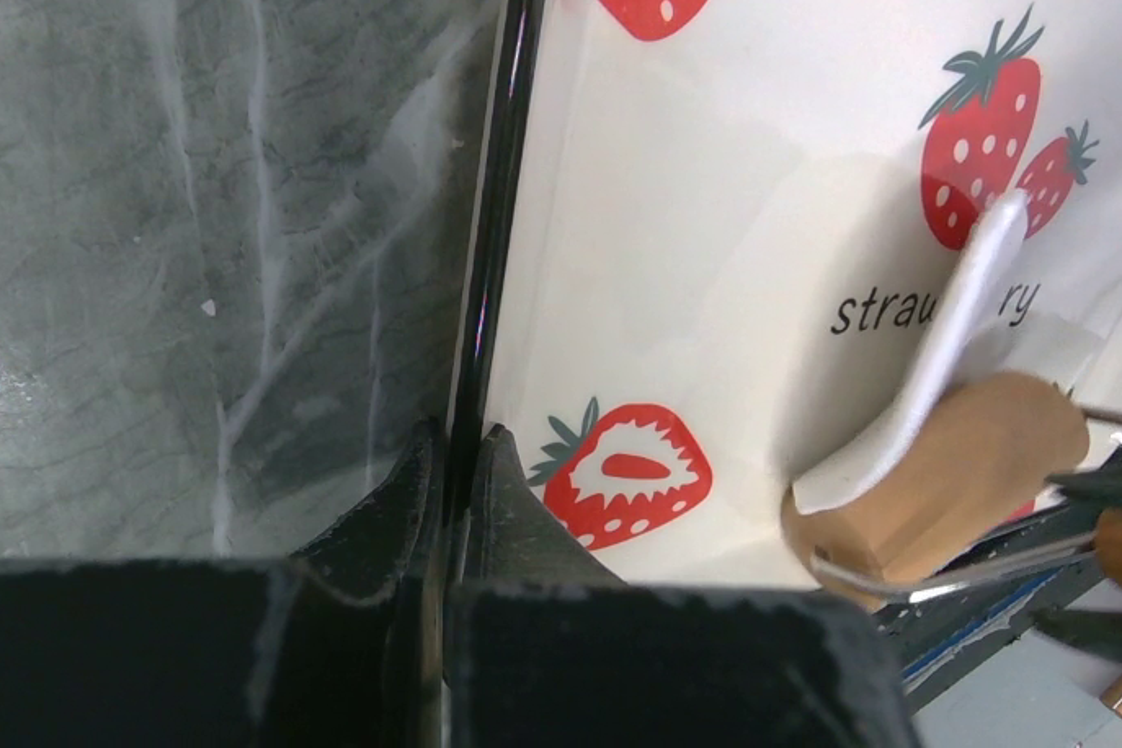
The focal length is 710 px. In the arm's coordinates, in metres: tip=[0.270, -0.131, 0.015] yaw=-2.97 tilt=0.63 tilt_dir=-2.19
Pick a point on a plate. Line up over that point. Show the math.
Plate: at (724, 209)
Where the gripper would land: (455, 425)
Offset right in the picture ≈ 0.066 m
Offset up in the picture ≈ 0.041 m
Picture right, in the arm's axes = (cos(yaw), sin(yaw)) = (cos(-2.97), sin(-2.97)) = (-0.985, -0.171)
Picture up, in the arm's axes = (-sin(yaw), cos(yaw)) = (0.171, -0.985)
Move = offset right · picture right + offset up · picture up = 0.066 · (-0.985, -0.171) + 0.041 · (0.171, -0.985) = (-0.058, -0.052) m
New position = tip + move = (0.270, -0.131) + (-0.058, -0.052) = (0.212, -0.183) m
Length of the move = √((-0.058)² + (-0.052)²) = 0.078 m
Lined up before moving (within 0.02 m)? 0.078 ≥ 0.02, so no
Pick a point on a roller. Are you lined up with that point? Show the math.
Roller: at (952, 479)
Where the gripper would land: (455, 425)
Offset right in the picture ≈ 0.149 m
Offset up in the picture ≈ -0.042 m
Picture right, in the arm's axes = (cos(yaw), sin(yaw)) = (cos(-2.97), sin(-2.97)) = (-0.985, -0.171)
Picture up, in the arm's axes = (-sin(yaw), cos(yaw)) = (0.171, -0.985)
Move = offset right · picture right + offset up · picture up = 0.149 · (-0.985, -0.171) + (-0.042) · (0.171, -0.985) = (-0.154, 0.016) m
New position = tip + move = (0.270, -0.131) + (-0.154, 0.016) = (0.116, -0.115) m
Length of the move = √((-0.154)² + 0.016²) = 0.155 m
Lined up (within 0.02 m)? 0.155 ≥ 0.02, so no
